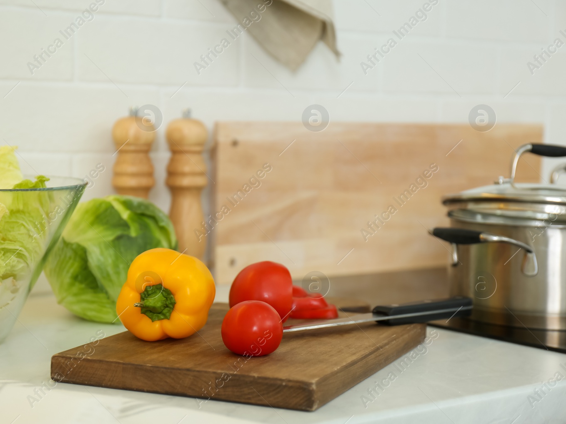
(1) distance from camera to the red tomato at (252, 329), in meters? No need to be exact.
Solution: Roughly 0.82 m from the viewpoint.
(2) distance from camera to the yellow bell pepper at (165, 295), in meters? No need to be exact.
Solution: Roughly 0.88 m from the viewpoint.
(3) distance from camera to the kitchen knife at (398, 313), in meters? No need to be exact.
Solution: Roughly 0.94 m from the viewpoint.
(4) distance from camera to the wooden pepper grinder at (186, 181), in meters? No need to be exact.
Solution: Roughly 1.20 m from the viewpoint.
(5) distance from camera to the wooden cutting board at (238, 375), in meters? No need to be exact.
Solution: Roughly 0.78 m from the viewpoint.
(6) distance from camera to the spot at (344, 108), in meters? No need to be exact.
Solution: Roughly 1.35 m from the viewpoint.
